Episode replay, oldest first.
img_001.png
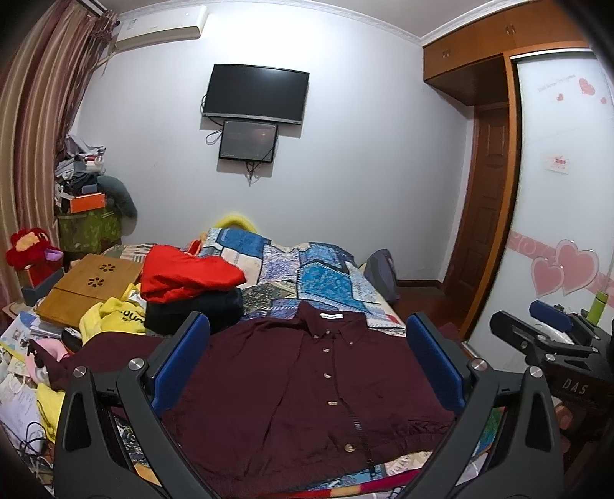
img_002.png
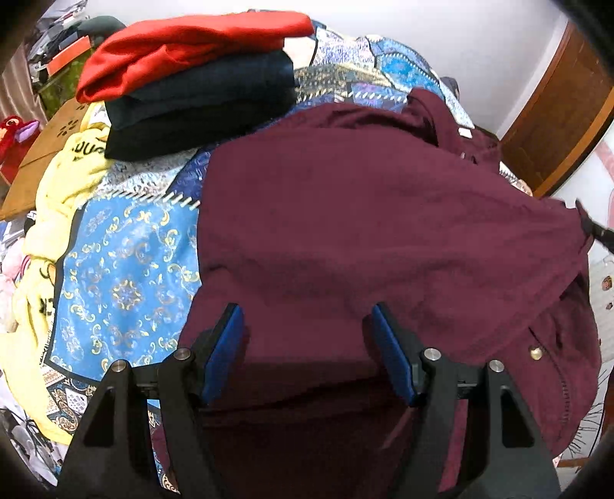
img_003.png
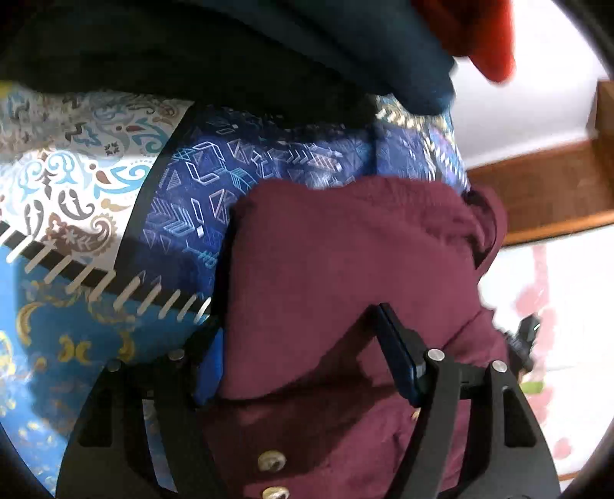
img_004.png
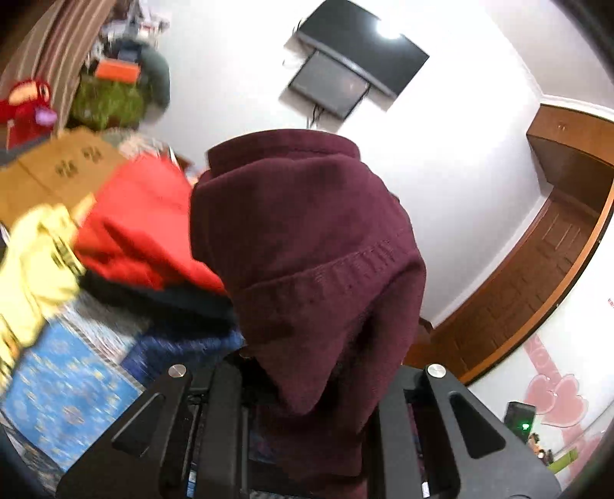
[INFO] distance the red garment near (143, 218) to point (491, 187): 6.6 feet
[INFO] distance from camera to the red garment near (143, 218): 0.7 feet
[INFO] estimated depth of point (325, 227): 0.2 feet
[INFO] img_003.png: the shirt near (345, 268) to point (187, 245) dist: 0.2 feet
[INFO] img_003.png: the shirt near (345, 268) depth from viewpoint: 0.4 feet
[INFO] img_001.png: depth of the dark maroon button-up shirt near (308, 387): 1.1 feet
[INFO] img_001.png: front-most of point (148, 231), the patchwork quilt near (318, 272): the patchwork quilt near (318, 272)
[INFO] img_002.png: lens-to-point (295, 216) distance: 0.5 feet
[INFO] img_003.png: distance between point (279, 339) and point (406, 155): 0.5 feet
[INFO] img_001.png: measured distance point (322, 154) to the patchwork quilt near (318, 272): 3.6 feet
